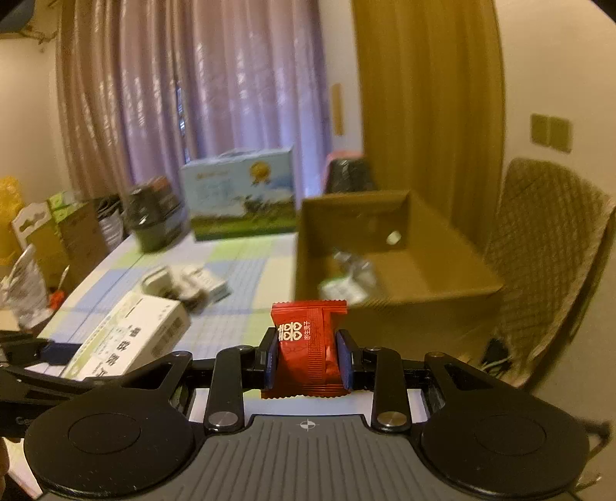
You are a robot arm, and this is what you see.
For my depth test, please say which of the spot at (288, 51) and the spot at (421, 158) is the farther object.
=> the spot at (288, 51)
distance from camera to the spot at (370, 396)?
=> 29.7 cm
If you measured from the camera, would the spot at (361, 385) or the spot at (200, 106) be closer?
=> the spot at (361, 385)
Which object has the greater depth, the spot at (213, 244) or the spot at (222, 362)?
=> the spot at (213, 244)
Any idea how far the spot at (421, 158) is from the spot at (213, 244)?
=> 63.9 cm
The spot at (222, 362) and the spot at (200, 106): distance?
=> 166.4 cm
